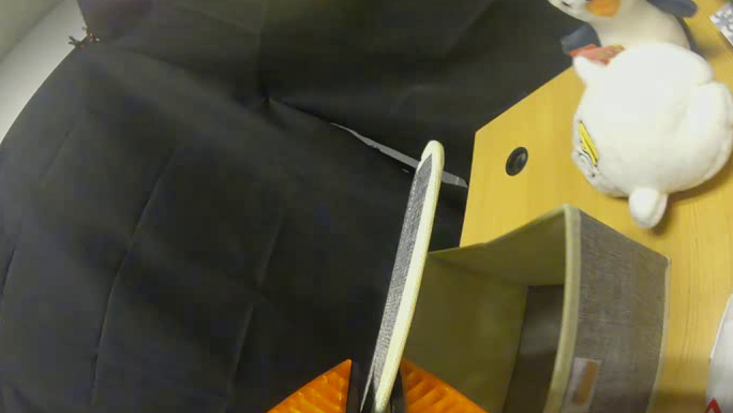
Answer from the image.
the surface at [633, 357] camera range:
0.183 meters
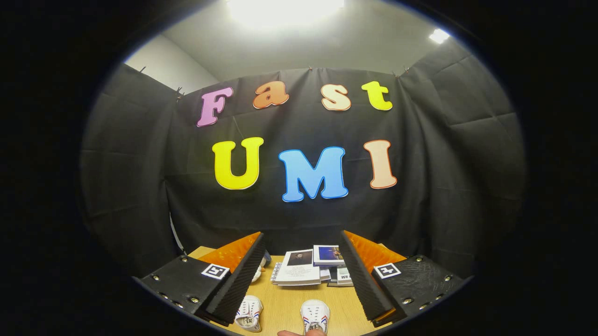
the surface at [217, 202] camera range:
0.818 meters
